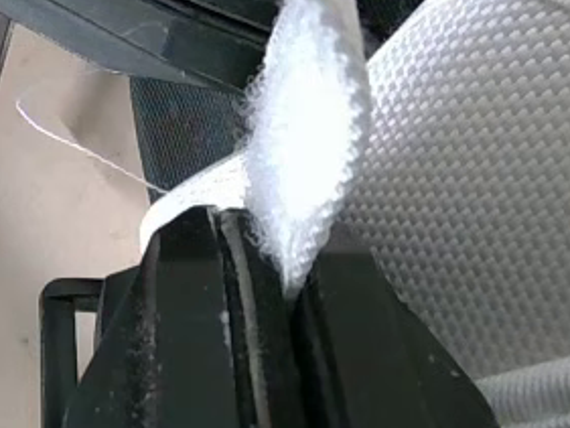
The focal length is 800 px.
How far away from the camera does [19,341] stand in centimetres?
22.5

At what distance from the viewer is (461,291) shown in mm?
95

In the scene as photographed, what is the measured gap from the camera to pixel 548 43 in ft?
0.296

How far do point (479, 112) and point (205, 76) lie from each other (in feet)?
0.112

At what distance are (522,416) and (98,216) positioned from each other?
14.1cm

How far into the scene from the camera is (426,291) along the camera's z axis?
96 mm

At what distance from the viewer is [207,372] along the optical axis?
63 mm

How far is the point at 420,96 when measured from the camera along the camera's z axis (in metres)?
0.095

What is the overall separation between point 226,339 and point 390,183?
37 mm

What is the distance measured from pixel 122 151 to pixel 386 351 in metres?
0.145

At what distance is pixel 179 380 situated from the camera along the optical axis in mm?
62

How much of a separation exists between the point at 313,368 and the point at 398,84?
41 mm

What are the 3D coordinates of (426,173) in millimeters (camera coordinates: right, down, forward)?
(16, -5, 95)

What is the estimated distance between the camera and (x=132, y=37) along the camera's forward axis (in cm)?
10.9

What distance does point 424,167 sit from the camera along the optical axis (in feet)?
0.312

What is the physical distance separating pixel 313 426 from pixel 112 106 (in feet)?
0.497

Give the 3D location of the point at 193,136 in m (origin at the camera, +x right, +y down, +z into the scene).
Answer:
(-0.019, -0.016, 0.166)

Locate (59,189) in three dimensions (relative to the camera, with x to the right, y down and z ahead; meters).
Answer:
(-0.062, -0.007, 0.214)
